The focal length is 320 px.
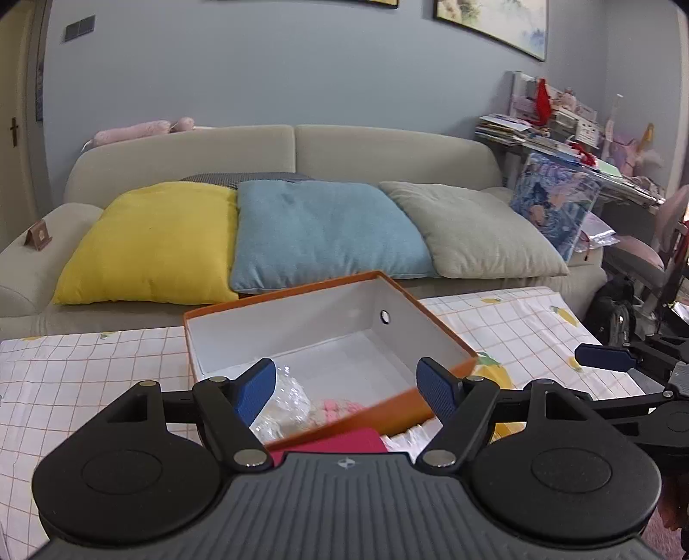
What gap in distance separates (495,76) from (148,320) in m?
1.820

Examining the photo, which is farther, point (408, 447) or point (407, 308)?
point (407, 308)

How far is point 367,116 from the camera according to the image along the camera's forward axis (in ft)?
4.201

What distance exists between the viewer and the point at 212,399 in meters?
0.084

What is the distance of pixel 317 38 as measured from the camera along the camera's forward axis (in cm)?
104.1

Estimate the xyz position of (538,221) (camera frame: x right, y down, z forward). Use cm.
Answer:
(61.6, -21.4, 88.4)

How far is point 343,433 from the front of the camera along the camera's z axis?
0.859ft

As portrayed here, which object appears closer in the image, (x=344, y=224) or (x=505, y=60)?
(x=344, y=224)

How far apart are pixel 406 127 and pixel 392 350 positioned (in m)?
1.218

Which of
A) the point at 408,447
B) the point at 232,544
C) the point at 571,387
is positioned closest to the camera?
the point at 232,544

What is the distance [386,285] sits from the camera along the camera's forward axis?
0.471 meters

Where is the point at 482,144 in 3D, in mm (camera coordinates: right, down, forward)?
(657, -696, 1349)

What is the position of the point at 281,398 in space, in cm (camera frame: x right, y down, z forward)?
(-6.9, 11.7, 32.3)

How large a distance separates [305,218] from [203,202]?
25.9 cm

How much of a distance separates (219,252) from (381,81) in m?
1.136

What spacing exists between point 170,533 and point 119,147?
1.375 m

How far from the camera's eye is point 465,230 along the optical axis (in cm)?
68.7

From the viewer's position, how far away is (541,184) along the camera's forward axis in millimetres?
879

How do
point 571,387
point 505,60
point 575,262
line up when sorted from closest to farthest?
point 571,387 → point 575,262 → point 505,60

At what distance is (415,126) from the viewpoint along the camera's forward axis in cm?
135.7

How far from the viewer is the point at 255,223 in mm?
627

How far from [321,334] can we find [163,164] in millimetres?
969

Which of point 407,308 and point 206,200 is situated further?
point 206,200
